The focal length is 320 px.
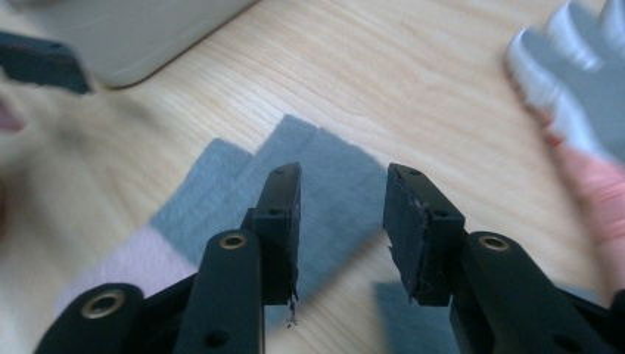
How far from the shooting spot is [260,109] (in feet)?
0.709

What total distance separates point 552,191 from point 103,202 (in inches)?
9.98

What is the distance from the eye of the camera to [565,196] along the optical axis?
0.553 feet

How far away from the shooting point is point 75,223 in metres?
0.183

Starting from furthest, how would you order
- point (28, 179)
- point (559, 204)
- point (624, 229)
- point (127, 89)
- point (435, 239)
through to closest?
1. point (127, 89)
2. point (28, 179)
3. point (559, 204)
4. point (624, 229)
5. point (435, 239)

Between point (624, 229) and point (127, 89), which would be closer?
point (624, 229)

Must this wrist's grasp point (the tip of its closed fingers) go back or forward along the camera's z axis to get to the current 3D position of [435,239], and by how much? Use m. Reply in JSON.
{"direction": "back", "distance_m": 0.043}

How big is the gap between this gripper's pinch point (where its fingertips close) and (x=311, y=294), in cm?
6.6

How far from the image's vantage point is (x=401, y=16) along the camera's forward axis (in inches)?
10.03

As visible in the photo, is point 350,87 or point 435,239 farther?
point 350,87

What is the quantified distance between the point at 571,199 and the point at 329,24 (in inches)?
7.98

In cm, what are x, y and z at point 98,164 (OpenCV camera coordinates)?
(-13.7, -0.8, 20.3)

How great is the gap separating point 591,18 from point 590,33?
1.4cm

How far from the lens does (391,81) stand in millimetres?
220

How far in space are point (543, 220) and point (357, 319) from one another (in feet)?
0.355

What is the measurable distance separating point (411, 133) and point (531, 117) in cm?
7.4

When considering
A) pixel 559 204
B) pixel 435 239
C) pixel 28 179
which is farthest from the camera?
pixel 28 179

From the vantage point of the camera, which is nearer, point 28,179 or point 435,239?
point 435,239

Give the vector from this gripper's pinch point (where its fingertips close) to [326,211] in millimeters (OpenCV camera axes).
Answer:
(-1, 11, 51)

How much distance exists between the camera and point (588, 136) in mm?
156

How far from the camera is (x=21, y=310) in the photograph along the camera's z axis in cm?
16.1

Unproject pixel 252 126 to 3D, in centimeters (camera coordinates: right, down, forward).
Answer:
(-3.9, -3.3, 20.9)

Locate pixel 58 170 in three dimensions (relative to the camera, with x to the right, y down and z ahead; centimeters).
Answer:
(-16.2, -0.4, 20.3)

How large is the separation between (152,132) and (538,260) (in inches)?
9.26

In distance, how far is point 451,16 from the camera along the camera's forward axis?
25.0 cm

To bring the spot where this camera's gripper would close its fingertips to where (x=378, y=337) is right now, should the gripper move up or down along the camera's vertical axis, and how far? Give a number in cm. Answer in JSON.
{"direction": "down", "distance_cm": 6.5}

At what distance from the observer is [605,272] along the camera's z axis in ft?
0.489
